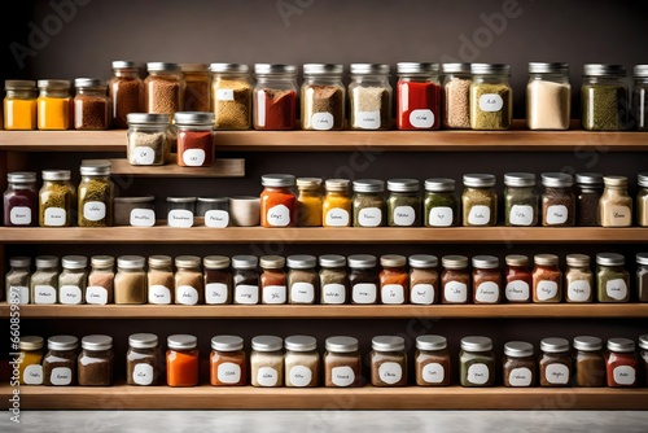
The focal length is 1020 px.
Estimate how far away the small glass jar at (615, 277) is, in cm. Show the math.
Opposite edges: (612, 252), (613, 302)
True size ≈ 14.6 cm
Apparent size = √((613 − 612)² + (302 − 252)²) = 50 px
Depth = focal length × true size / apparent size = 1020 × 14.6 / 50 = 297.8 cm
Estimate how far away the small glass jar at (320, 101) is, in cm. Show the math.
Opposite edges: (323, 63), (323, 130)
True size ≈ 18.9 cm
Apparent size = 130 − 63 = 67 px
Depth = focal length × true size / apparent size = 1020 × 18.9 / 67 = 287.7 cm
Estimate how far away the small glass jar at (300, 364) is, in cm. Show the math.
Opposite edges: (302, 335), (302, 387)
True size ≈ 15.1 cm
Apparent size = 387 − 335 = 52 px
Depth = focal length × true size / apparent size = 1020 × 15.1 / 52 = 296.2 cm
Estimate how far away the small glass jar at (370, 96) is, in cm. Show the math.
Opposite edges: (369, 63), (370, 130)
True size ≈ 18.9 cm
Apparent size = √((370 − 369)² + (130 − 63)²) = 67 px
Depth = focal length × true size / apparent size = 1020 × 18.9 / 67 = 287.7 cm
